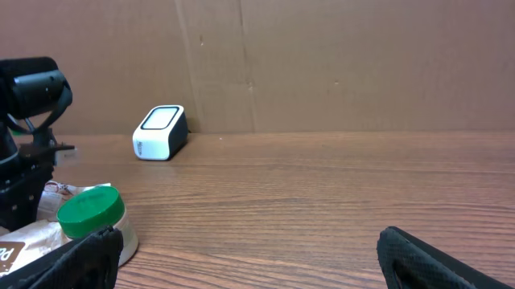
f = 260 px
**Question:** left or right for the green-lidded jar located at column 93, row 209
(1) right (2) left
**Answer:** 2

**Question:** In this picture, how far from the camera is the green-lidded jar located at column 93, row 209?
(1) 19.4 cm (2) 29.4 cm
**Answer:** 2

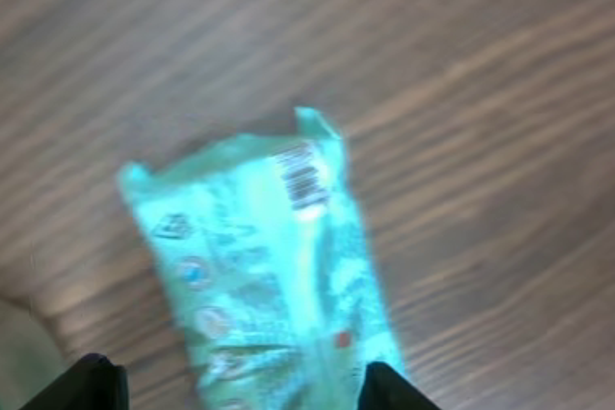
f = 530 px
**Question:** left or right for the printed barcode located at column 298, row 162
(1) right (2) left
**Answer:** 1

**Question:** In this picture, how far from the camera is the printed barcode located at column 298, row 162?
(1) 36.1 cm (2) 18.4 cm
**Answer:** 2

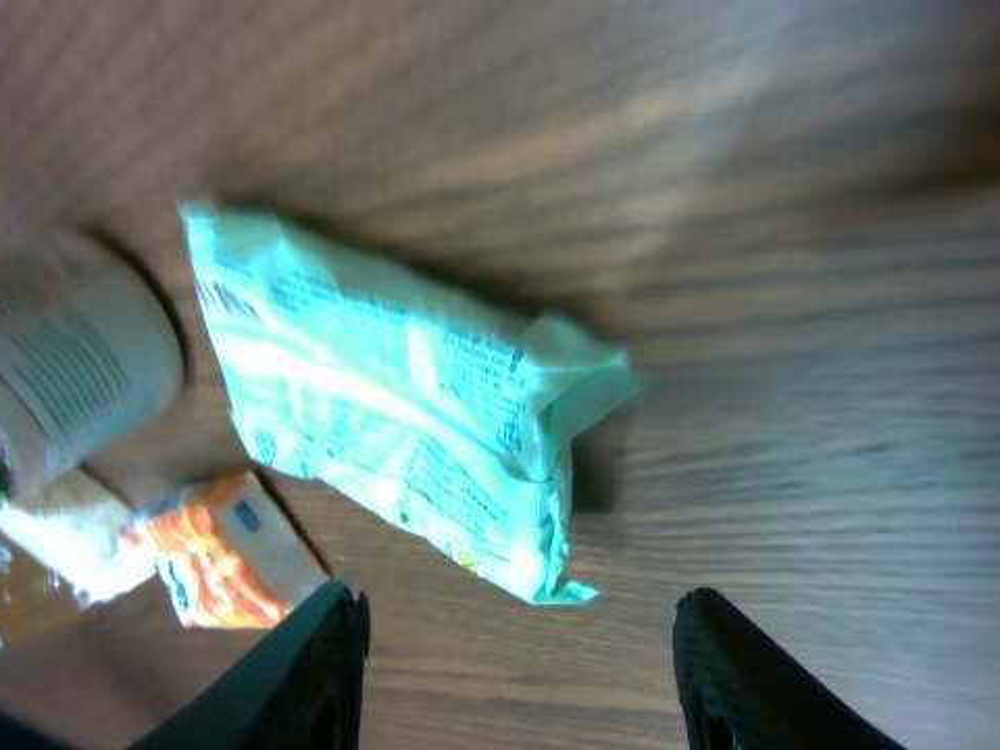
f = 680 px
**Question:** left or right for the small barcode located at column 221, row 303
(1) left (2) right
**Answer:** 1

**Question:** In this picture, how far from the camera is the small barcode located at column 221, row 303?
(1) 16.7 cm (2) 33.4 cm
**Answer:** 1

